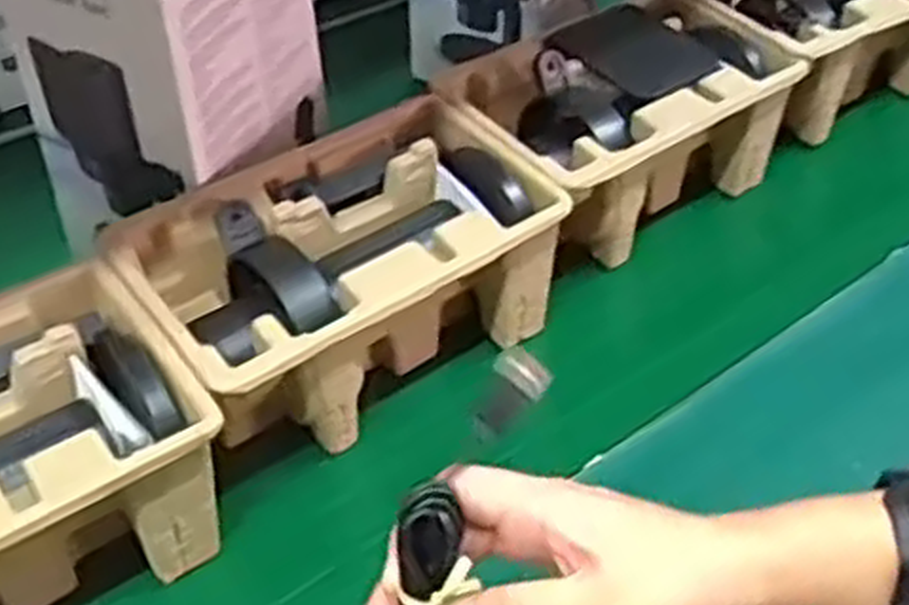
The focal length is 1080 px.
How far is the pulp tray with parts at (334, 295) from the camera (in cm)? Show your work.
Edges: (187, 364), (528, 155)
True size ≈ 23.5 cm
Size in pixels = √((528 - 187)² + (364 - 155)²) = 400 px
Depth = focal length · true size / size in pixels = 1080 · 23.5 / 400 = 63.5 cm
